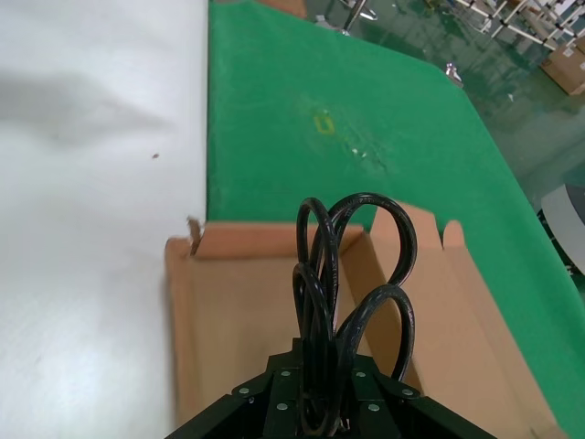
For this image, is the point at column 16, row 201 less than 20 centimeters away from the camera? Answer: No.
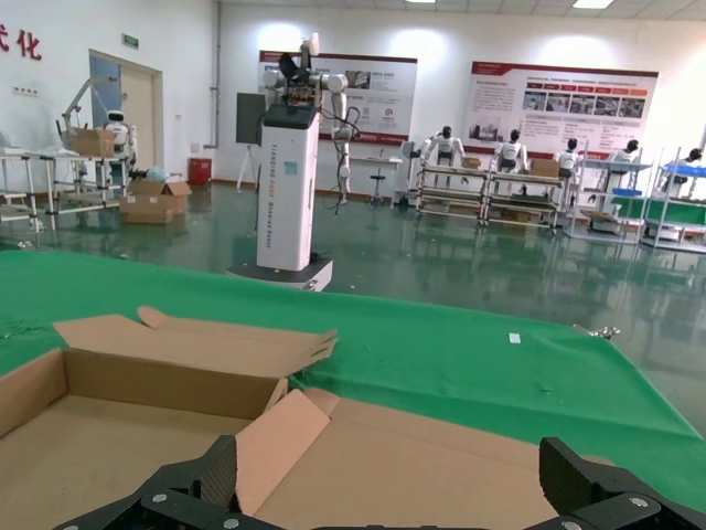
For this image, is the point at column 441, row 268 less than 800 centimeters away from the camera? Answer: Yes.
